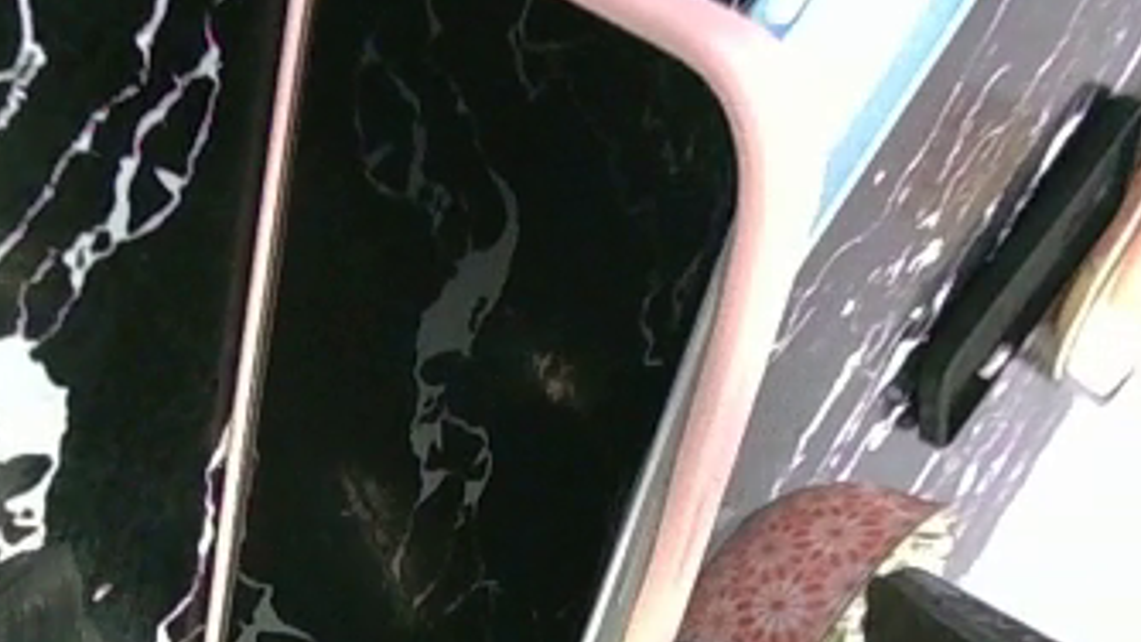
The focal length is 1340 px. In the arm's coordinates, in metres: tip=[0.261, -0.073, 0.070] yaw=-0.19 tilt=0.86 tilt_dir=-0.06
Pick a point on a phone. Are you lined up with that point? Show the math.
Phone: pixel (534, 227)
Spot straight below the gripper: (128, 342)
Error right in the picture ≈ 0.025 m
Error up in the picture ≈ 0.030 m
Picture right, in the arm's axes = (cos(yaw), sin(yaw)) = (cos(-0.19), sin(-0.19)) = (0.982, -0.189)
Picture up, in the arm's axes = (-sin(yaw), cos(yaw)) = (0.189, 0.982)
Move = error right × picture right + error up × picture up = 0.025 × (0.982, -0.189) + 0.030 × (0.189, 0.982) = (0.030, 0.025) m
Goal = tip + move = (0.261, -0.073) + (0.030, 0.025) = (0.291, -0.048) m
Length of the move = √(0.030² + 0.025²) = 0.039 m
Lined up (within 0.02 m)? 0.039 ≥ 0.02, so no
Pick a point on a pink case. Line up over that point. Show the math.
Pink case: pixel (732, 49)
Spot straight below the gripper: (128, 342)
Error right in the picture ≈ 0.032 m
Error up in the picture ≈ 0.055 m
Picture right, in the arm's axes = (cos(yaw), sin(yaw)) = (cos(-0.19), sin(-0.19)) = (0.982, -0.189)
Picture up, in the arm's axes = (-sin(yaw), cos(yaw)) = (0.189, 0.982)
Move = error right × picture right + error up × picture up = 0.032 × (0.982, -0.189) + 0.055 × (0.189, 0.982) = (0.042, 0.048) m
Goal = tip + move = (0.261, -0.073) + (0.042, 0.048) = (0.303, -0.025) m
Length of the move = √(0.042² + 0.048²) = 0.064 m
Lined up already (within 0.02 m)? 0.064 ≥ 0.02, so no
